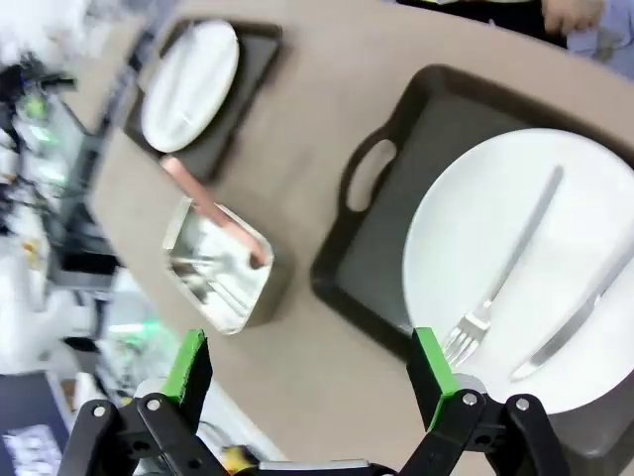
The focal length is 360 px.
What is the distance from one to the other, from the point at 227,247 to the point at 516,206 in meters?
0.380

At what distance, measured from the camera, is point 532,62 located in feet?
1.003

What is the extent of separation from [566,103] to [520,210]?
13.2 centimetres

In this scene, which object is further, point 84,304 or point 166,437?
point 84,304

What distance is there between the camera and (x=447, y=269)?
0.323 meters

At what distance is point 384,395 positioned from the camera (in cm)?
35.6

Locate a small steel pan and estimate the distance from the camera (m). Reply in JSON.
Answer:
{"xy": [218, 263], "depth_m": 0.512}

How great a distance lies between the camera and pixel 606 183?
247mm

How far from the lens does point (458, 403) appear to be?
0.293 ft

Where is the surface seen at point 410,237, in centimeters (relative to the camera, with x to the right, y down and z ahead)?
(8.9, -0.7, 33.7)

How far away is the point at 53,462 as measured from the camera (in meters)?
0.677

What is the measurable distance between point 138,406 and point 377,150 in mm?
365

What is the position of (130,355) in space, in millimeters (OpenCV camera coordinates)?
(-480, 283, 804)

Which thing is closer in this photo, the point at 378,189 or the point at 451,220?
the point at 451,220

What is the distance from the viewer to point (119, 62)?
133.7 centimetres

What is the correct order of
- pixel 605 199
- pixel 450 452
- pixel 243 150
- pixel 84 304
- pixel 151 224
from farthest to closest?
1. pixel 84 304
2. pixel 151 224
3. pixel 243 150
4. pixel 605 199
5. pixel 450 452

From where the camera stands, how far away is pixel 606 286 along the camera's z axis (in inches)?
9.35

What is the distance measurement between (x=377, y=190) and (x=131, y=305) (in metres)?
0.719
